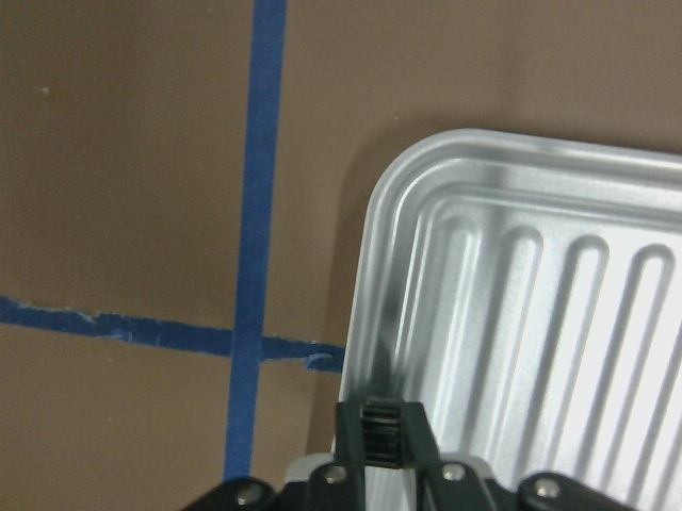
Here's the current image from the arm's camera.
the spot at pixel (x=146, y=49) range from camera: 153 millimeters
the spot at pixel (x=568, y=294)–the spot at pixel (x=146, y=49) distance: 153 millimeters
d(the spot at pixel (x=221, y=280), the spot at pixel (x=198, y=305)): 12 millimeters
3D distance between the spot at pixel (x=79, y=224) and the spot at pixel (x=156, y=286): 33 millimeters
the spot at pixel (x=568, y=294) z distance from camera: 157 millimeters
